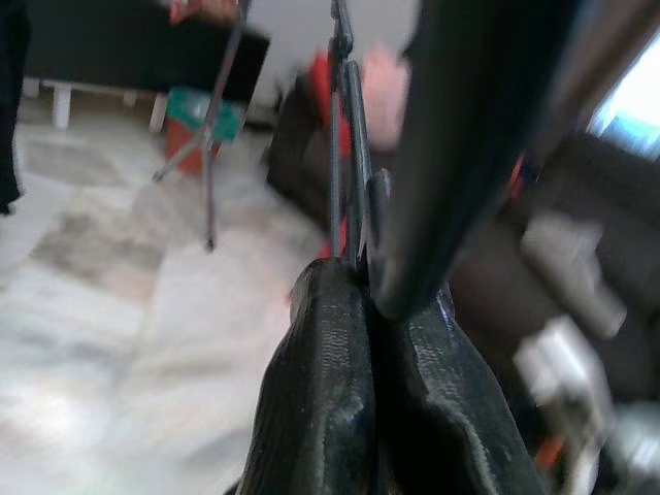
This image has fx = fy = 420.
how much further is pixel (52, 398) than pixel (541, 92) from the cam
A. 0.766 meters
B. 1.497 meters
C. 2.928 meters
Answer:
A
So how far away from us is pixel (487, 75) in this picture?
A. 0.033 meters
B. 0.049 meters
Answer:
B
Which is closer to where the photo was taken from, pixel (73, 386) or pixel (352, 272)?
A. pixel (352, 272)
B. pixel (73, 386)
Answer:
A
